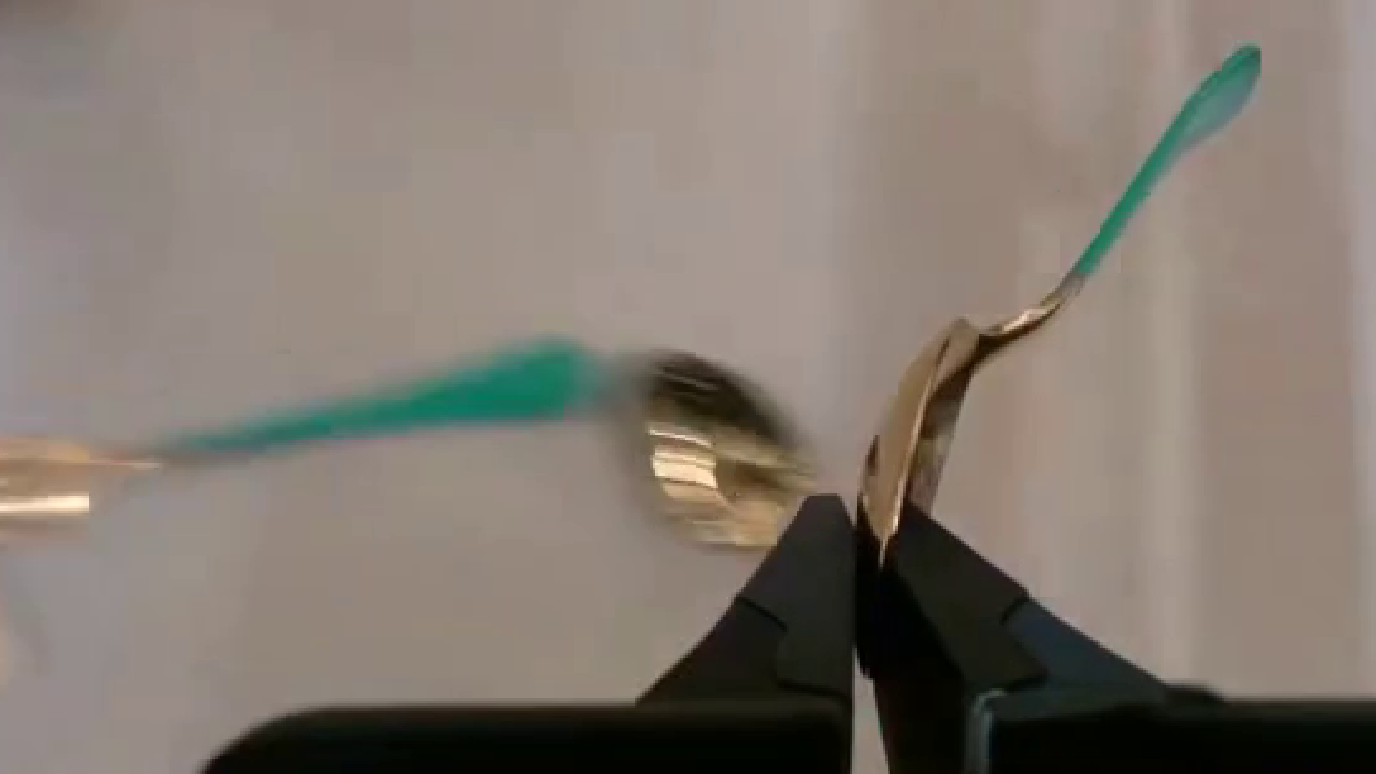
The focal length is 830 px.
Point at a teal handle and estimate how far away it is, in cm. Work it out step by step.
Position in the image: (537, 380)
Edges: (250, 454), (603, 366)
Span in pixels = √((603 - 250)² + (454 - 366)²) = 364 px
Physical span ≈ 8.9 cm
Depth = focal length × physical span / span in pixels = 830 × 8.9 / 364 = 20.3 cm
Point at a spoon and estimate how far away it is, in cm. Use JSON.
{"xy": [717, 451], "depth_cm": 21.0}
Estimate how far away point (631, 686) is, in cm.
20.0
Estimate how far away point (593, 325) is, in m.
0.212
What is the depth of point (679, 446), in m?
0.209
